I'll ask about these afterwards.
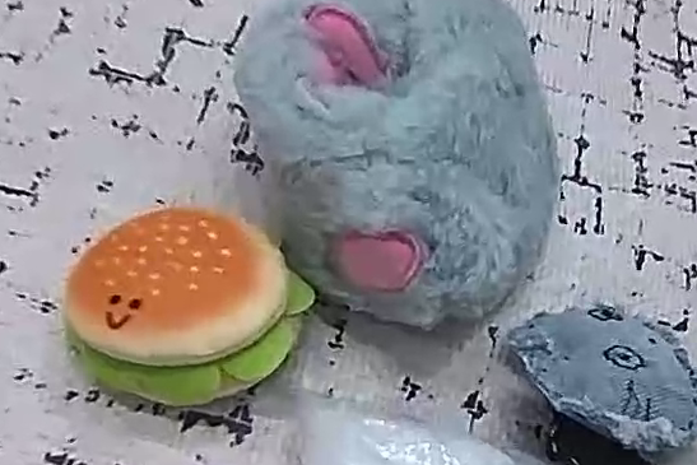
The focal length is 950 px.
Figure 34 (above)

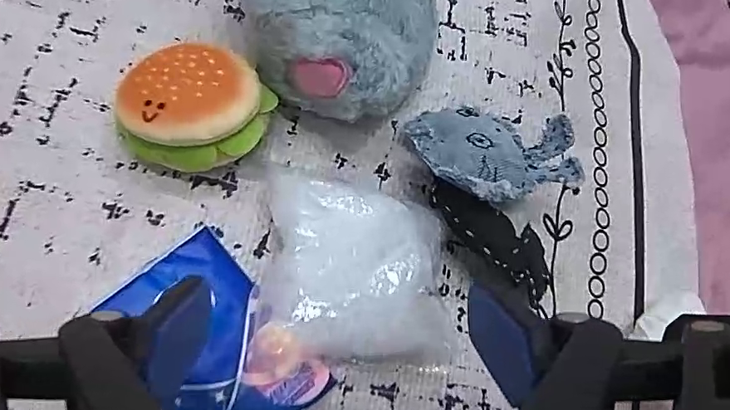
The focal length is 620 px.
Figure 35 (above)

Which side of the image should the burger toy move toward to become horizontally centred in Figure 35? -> right
